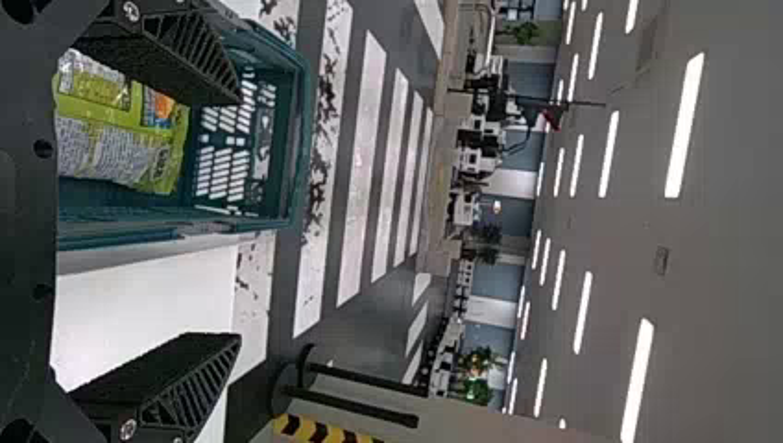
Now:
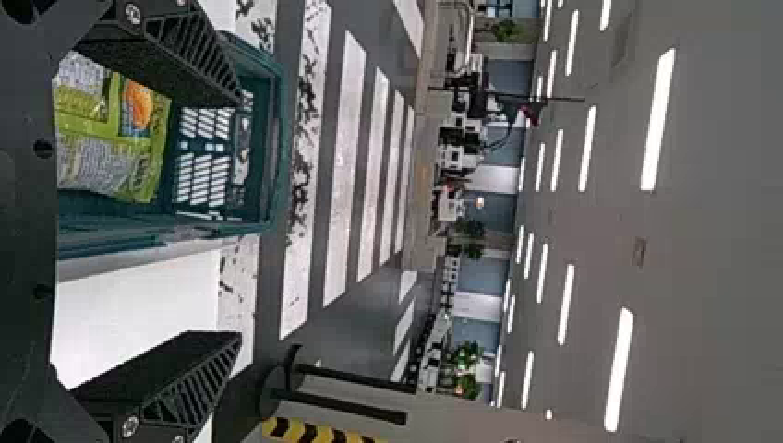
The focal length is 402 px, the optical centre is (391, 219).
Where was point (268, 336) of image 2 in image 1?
[282, 334]
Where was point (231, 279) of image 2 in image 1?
[247, 276]
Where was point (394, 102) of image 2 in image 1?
[413, 103]
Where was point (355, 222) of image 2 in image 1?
[371, 222]
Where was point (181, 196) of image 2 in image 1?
[201, 190]
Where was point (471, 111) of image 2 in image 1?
[490, 114]
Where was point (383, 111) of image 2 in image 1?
[401, 112]
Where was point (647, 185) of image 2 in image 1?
[671, 192]
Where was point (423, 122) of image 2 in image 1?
[442, 124]
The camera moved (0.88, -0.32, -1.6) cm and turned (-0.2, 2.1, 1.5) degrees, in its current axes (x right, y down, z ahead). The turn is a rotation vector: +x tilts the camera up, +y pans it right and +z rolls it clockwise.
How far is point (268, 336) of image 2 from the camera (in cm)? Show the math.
In image 1: (282, 334)
Lens distortion: small
Corrected for the turn = (282, 334) rotated by (0.2, -2.1, -1.5) degrees = (269, 337)
Shift in x = 269 − 268 = 1 px, too small to triangulate
Estimated depth ≈ 245.1 cm
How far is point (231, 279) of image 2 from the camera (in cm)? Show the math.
In image 1: (247, 276)
Lens distortion: small
Corrected for the turn = (247, 276) rotated by (0.2, -2.1, -1.5) degrees = (232, 279)
Shift in x = 232 − 231 = 1 px, too small to triangulate
Estimated depth ≈ 200.4 cm
